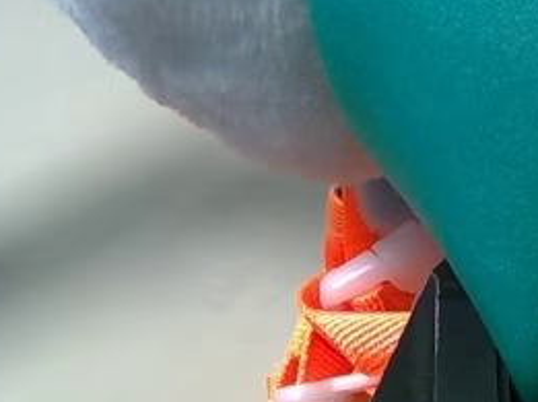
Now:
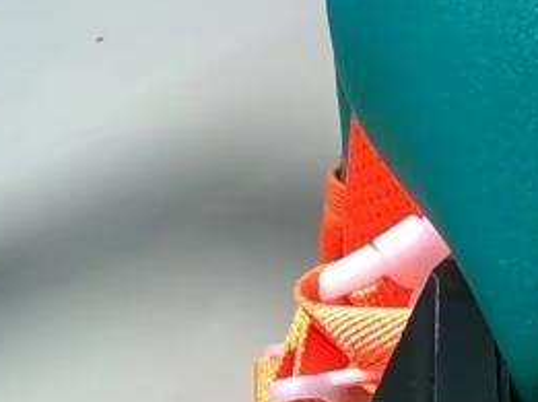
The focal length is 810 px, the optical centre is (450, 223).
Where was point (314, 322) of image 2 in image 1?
[316, 329]
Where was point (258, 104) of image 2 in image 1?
hidden
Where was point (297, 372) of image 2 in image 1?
[301, 379]
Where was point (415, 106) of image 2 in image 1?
[405, 112]
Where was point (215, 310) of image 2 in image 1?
[221, 316]
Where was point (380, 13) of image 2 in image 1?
[367, 21]
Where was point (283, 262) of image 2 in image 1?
[287, 267]
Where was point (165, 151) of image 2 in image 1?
[168, 159]
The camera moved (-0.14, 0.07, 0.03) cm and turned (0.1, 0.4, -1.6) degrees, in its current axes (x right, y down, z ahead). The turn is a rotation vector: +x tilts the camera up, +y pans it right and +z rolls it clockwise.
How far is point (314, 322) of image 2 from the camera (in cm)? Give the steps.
Same point in image 1: (316, 329)
Lens distortion: small
Without the rotation = (316, 329) rotated by (-0.1, -0.4, 1.6) degrees = (307, 327)
Disparity in x = 307 - 314 = -7 px, too small to triangulate
Depth by eye ≈ 13.3 cm
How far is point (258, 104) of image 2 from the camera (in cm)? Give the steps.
Same point in image 1: hidden, so can't triangulate
Depth by eye ≈ 46.0 cm
